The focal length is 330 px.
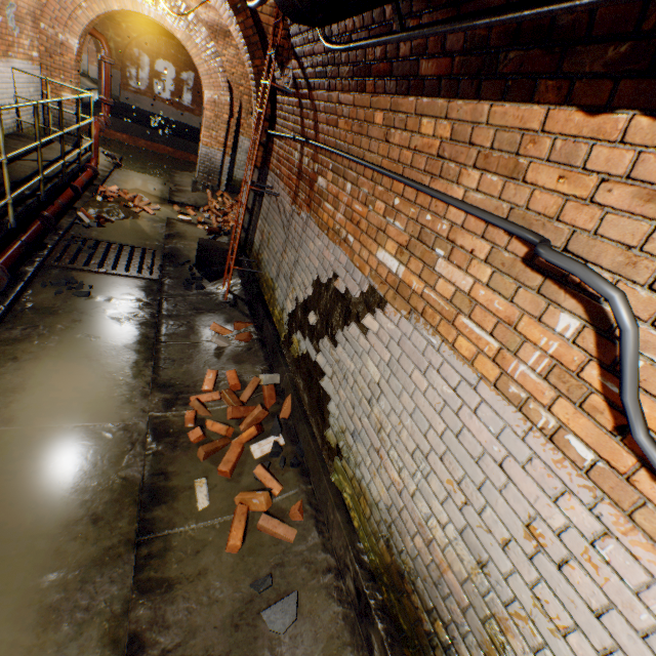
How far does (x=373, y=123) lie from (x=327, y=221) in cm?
102

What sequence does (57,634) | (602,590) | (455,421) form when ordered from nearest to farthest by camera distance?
(602,590), (455,421), (57,634)

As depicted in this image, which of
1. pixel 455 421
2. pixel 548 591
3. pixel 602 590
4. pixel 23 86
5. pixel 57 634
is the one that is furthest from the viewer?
pixel 23 86

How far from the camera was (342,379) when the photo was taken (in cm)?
285

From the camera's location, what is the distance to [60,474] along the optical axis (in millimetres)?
2809

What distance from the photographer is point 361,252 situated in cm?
271

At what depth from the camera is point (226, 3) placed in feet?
15.0

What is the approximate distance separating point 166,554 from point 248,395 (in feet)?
5.31

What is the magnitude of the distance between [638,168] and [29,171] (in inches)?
312

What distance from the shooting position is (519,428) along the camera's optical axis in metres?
1.44

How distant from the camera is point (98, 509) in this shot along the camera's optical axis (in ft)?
8.79

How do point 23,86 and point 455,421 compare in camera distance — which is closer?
point 455,421

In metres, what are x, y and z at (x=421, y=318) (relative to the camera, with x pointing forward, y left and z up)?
(2.03, -0.58, 0.06)

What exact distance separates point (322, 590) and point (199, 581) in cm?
89

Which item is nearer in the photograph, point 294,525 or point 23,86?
point 294,525

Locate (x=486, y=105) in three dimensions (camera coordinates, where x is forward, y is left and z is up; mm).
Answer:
(1525, -736, 1037)

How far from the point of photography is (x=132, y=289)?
5.45m

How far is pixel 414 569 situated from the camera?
1944 millimetres

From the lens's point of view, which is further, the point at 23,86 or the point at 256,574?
the point at 23,86

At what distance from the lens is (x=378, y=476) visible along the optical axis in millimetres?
2311

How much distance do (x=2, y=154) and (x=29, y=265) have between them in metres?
1.70

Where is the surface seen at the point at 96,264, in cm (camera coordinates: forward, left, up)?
(566, 399, 109)

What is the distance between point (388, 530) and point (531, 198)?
2.10 metres
